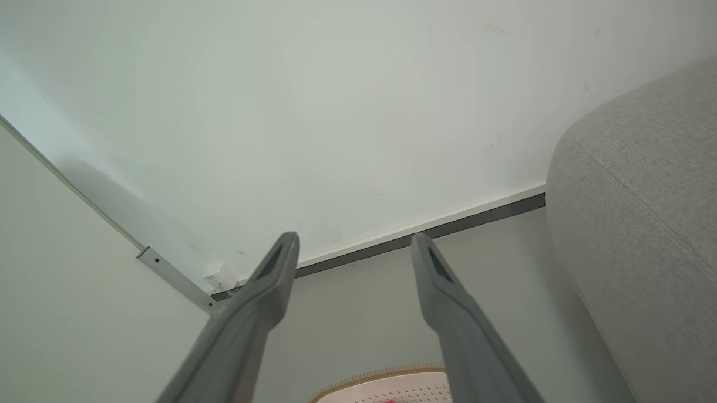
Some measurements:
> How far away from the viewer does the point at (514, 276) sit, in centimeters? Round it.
61 centimeters
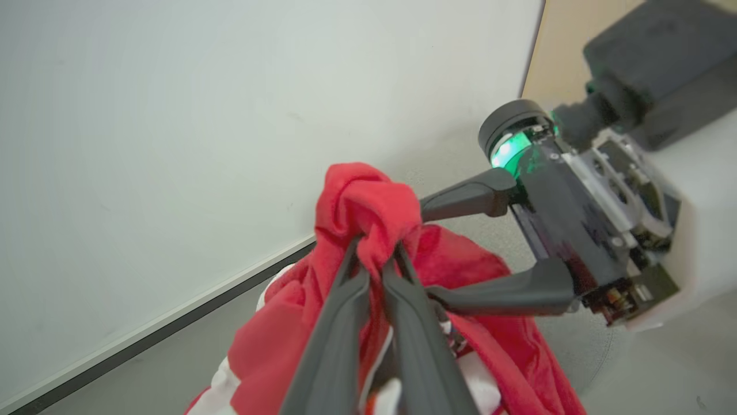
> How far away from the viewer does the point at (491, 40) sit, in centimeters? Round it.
117 centimeters
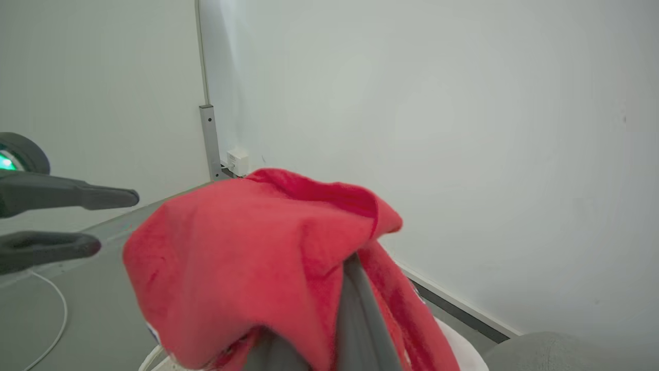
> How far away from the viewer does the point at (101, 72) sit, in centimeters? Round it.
57 centimeters
